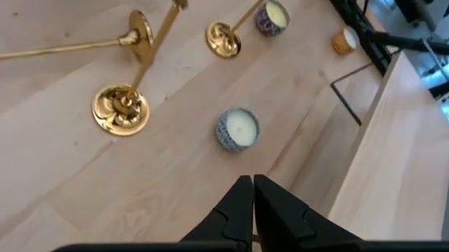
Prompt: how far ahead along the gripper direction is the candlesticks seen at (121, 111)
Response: 21.5 cm

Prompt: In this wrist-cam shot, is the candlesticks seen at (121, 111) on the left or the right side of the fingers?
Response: left

